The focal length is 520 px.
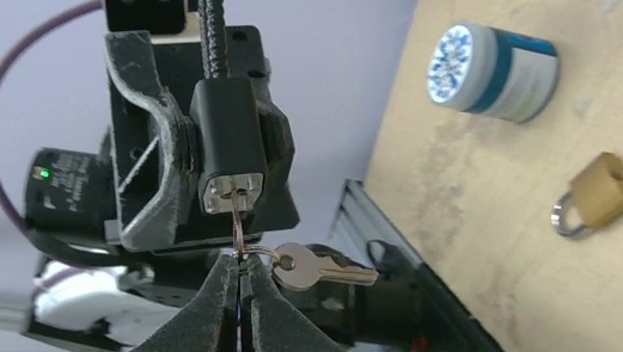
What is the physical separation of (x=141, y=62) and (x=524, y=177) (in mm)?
311

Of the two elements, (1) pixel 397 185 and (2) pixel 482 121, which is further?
(1) pixel 397 185

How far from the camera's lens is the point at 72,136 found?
2.195 feet

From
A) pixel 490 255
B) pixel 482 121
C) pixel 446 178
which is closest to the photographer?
pixel 490 255

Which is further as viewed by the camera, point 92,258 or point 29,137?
point 29,137

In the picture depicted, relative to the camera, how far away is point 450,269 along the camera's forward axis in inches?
19.38

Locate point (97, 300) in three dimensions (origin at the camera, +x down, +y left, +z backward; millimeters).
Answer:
(107, 185, -423)

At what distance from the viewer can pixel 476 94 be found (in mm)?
399

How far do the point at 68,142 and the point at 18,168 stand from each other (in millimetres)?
82

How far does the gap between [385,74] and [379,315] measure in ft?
1.179

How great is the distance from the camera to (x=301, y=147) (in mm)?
742

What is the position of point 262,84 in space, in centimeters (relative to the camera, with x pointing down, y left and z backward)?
(-3.8, 2.1, -22.1)

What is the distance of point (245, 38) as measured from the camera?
246 millimetres

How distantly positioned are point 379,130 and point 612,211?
1.462 feet

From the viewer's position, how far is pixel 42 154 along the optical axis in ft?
0.945

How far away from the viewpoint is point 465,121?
0.513m

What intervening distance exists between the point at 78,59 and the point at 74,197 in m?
0.424

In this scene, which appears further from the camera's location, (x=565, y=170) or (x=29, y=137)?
(x=29, y=137)

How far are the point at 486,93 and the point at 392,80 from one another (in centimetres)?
33.9

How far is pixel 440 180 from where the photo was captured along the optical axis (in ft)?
1.766

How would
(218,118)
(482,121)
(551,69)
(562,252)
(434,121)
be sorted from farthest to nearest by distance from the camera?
(434,121), (482,121), (551,69), (562,252), (218,118)

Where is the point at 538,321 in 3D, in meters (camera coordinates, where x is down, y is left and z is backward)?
(0.101, -0.155, -0.374)

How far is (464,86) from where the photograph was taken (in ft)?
1.297
